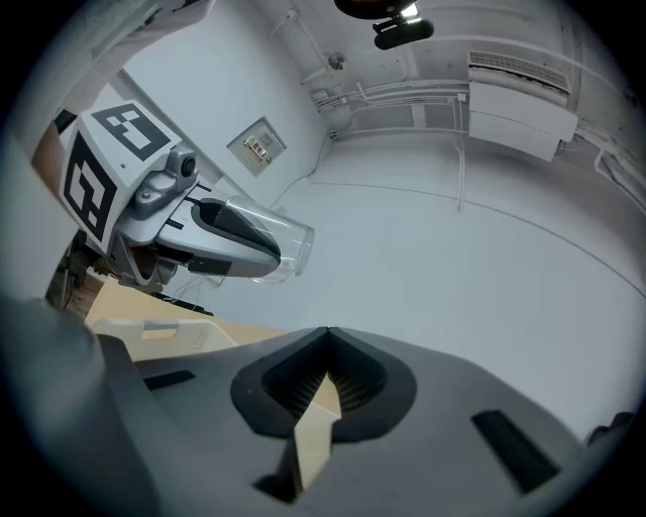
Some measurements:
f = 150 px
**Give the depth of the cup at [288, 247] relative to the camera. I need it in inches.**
6.4 in

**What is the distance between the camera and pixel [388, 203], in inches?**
43.3 in

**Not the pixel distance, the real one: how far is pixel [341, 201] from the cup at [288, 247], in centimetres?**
128.9 cm

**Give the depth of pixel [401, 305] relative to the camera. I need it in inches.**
29.8 in

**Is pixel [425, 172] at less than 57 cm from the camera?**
No

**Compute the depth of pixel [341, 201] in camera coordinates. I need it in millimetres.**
1339 mm

